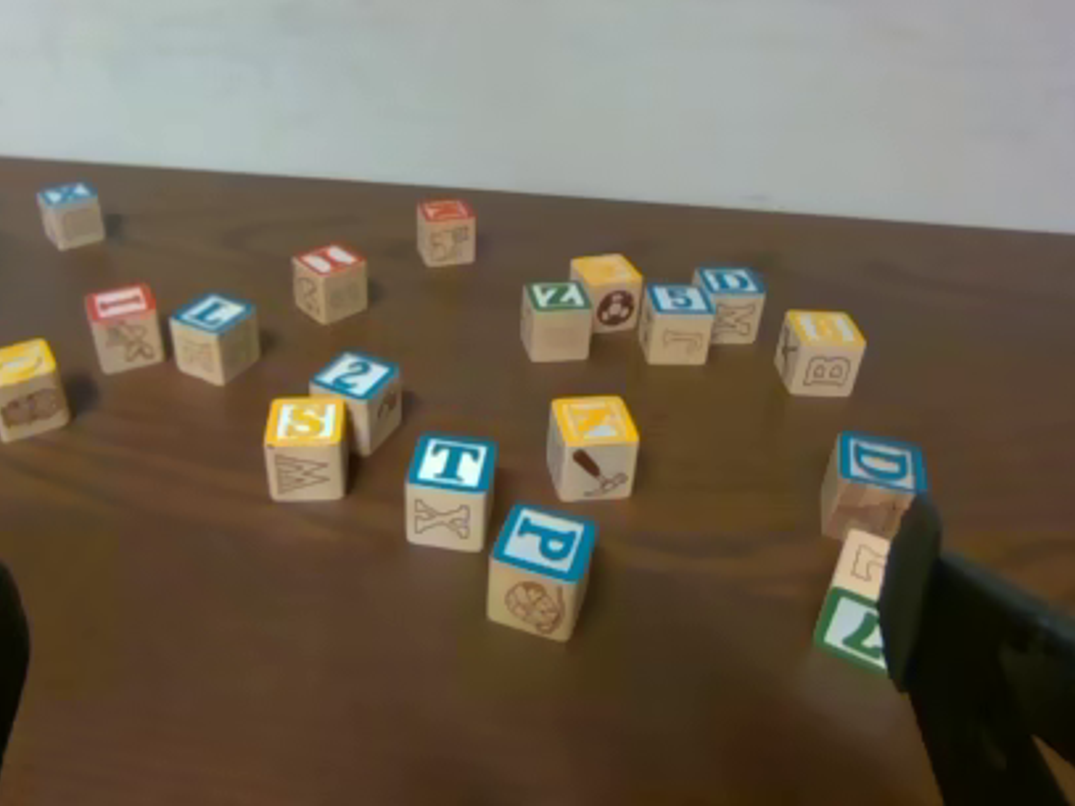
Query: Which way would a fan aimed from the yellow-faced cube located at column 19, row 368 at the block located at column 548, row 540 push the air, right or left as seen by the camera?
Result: right
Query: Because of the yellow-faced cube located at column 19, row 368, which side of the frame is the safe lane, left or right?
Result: right
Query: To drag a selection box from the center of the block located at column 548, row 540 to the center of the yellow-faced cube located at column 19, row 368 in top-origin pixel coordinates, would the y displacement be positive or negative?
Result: negative
